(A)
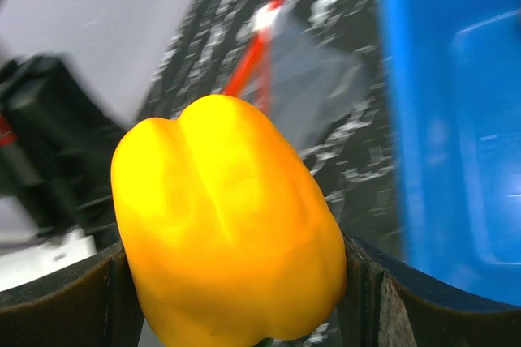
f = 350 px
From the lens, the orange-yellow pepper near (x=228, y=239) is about 3.8 inches away.
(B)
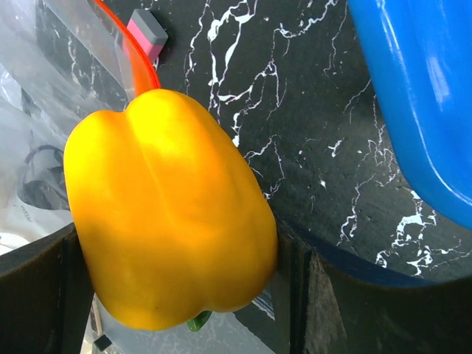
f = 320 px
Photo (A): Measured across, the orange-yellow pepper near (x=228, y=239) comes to 2.4 inches.
